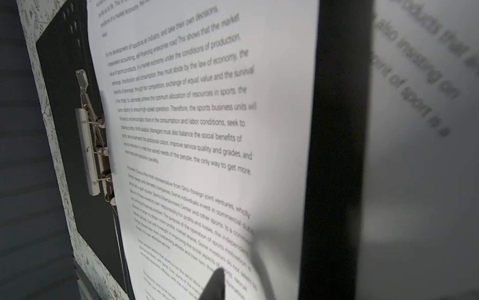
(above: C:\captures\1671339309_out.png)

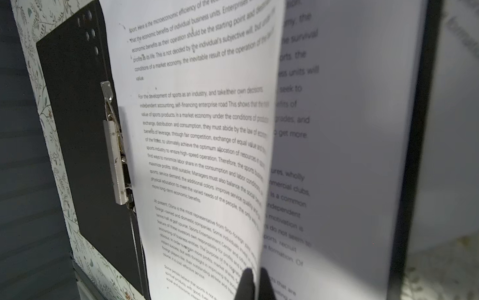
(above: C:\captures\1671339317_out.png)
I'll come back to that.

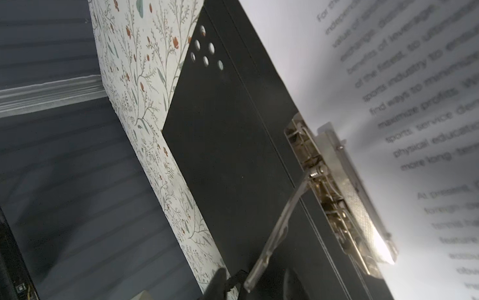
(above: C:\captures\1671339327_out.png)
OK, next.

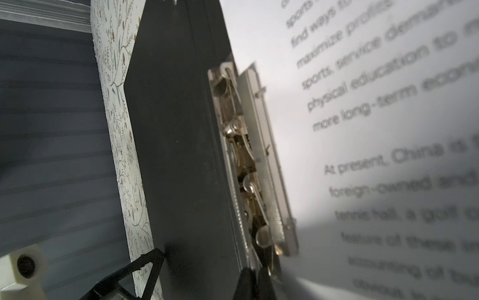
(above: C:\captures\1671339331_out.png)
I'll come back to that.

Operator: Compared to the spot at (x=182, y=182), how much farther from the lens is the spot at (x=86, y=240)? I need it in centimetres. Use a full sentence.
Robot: Relative to the camera, the spot at (x=86, y=240) is deeper than the spot at (x=182, y=182) by 41.3 centimetres.
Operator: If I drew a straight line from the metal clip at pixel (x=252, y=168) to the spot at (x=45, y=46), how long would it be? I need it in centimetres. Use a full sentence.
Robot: Taking depth into account, the metal clip at pixel (x=252, y=168) and the spot at (x=45, y=46) are 74.2 centimetres apart.
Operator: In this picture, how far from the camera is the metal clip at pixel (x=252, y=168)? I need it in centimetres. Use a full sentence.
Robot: The range from the camera to the metal clip at pixel (x=252, y=168) is 9.6 centimetres.
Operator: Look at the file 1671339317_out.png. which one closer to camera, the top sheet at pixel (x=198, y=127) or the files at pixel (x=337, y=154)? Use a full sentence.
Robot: Between the files at pixel (x=337, y=154) and the top sheet at pixel (x=198, y=127), the nearer to the camera turns out to be the files.
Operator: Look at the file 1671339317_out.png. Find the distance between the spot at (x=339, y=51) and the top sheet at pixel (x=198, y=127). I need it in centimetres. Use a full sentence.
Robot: As the crow flies, the spot at (x=339, y=51) to the top sheet at pixel (x=198, y=127) is 9.3 centimetres.
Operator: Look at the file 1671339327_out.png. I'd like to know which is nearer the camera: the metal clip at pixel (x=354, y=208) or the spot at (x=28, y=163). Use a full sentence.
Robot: Between the metal clip at pixel (x=354, y=208) and the spot at (x=28, y=163), the one that comes first in depth is the metal clip at pixel (x=354, y=208).
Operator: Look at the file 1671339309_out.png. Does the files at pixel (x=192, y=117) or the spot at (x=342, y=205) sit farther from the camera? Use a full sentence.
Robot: Of the files at pixel (x=192, y=117) and the spot at (x=342, y=205), the more distant from the viewpoint is the files at pixel (x=192, y=117).
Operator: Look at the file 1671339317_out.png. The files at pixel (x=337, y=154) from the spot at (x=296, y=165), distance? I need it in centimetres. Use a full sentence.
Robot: The direct distance between the files at pixel (x=337, y=154) and the spot at (x=296, y=165) works out to 2.0 centimetres.
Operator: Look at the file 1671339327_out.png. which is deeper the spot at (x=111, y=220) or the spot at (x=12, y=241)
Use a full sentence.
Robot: Of the spot at (x=111, y=220) and the spot at (x=12, y=241), the one sitting further away is the spot at (x=111, y=220).
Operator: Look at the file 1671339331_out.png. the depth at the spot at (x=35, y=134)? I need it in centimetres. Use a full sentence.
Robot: The distance between the lens and the spot at (x=35, y=134) is 56.4 centimetres.
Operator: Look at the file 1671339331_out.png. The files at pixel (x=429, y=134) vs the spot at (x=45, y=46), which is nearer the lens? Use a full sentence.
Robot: The nearer to the camera, of the files at pixel (x=429, y=134) and the spot at (x=45, y=46), is the files at pixel (x=429, y=134).
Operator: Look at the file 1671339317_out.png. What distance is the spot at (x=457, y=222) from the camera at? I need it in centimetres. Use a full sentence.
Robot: The spot at (x=457, y=222) is at a depth of 7.1 centimetres.
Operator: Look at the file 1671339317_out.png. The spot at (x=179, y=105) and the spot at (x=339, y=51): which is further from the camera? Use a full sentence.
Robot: Of the two, the spot at (x=179, y=105) and the spot at (x=339, y=51), the farther is the spot at (x=179, y=105).
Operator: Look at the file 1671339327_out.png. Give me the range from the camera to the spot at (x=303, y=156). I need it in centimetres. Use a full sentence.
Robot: The spot at (x=303, y=156) appears at a camera distance of 12.9 centimetres.
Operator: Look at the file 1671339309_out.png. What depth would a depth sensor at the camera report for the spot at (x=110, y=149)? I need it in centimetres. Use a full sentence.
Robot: The estimated depth of the spot at (x=110, y=149) from the camera is 21.2 centimetres.
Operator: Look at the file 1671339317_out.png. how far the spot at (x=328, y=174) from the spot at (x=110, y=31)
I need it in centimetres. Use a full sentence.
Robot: Measured point to point, the spot at (x=328, y=174) and the spot at (x=110, y=31) are 19.7 centimetres apart.
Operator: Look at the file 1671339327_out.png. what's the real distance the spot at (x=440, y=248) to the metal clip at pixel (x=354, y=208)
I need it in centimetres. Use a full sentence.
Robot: The spot at (x=440, y=248) and the metal clip at pixel (x=354, y=208) sit about 3.8 centimetres from each other.
